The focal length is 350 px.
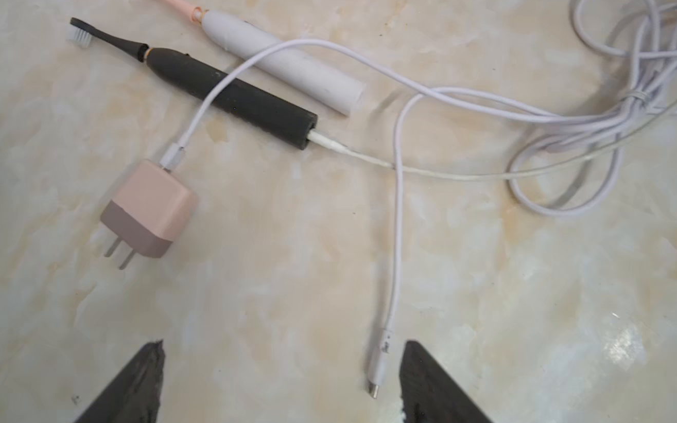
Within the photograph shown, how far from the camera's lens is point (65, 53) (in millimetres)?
240

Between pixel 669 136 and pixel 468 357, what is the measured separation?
189 mm

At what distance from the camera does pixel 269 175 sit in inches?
9.12

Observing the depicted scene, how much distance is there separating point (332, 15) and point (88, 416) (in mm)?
273

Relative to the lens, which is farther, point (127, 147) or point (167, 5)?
point (167, 5)

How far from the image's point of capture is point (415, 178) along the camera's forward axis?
0.239 meters

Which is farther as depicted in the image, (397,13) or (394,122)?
(397,13)

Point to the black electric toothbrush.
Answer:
(232, 102)

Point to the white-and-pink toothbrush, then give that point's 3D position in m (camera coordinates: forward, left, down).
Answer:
(280, 61), at (0.231, 0.042, -0.100)

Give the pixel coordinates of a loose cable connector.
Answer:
(379, 369)

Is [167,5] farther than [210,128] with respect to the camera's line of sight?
Yes

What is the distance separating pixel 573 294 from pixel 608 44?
172mm

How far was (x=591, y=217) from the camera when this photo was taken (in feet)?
0.793

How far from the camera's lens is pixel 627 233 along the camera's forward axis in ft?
0.789

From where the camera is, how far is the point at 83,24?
23.0 centimetres

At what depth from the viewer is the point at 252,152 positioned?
234mm

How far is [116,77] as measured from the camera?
0.784 feet

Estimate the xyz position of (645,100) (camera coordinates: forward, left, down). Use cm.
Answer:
(25.2, -19.5, -7.0)

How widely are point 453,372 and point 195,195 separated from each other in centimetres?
18.0

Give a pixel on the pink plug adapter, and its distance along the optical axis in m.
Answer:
(150, 208), 0.195 m

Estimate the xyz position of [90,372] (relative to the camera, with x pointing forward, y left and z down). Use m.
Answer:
(0.198, 0.149, 0.090)
